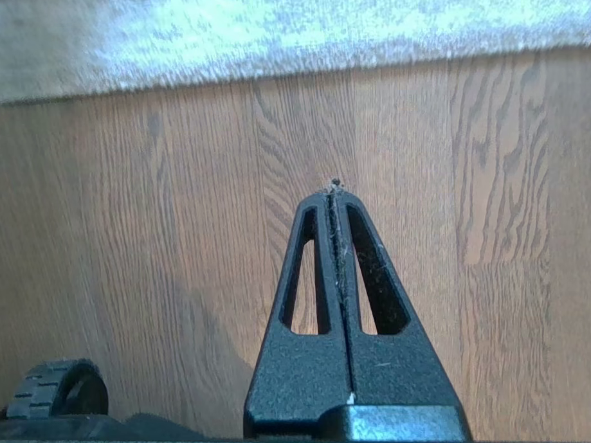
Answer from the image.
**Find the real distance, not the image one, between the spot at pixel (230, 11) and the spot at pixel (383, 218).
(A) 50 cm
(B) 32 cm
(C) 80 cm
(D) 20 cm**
(B)

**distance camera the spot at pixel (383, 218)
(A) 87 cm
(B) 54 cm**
(B)

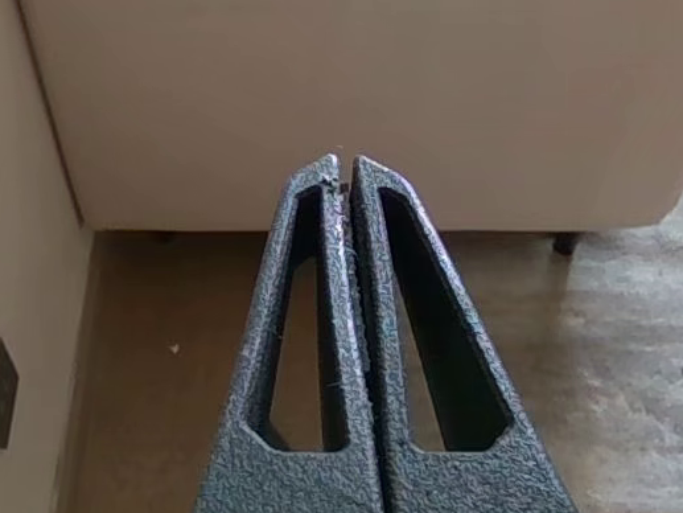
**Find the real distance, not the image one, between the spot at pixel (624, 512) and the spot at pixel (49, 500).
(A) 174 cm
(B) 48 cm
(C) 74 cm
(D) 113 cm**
(C)

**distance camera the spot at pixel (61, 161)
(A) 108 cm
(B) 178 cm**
(A)

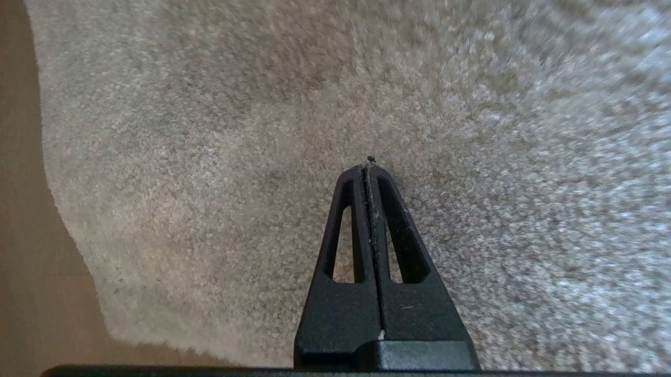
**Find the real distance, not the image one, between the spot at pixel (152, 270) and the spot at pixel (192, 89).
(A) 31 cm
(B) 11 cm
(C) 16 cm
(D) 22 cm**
(B)

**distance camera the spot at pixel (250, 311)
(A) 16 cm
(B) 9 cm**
(A)

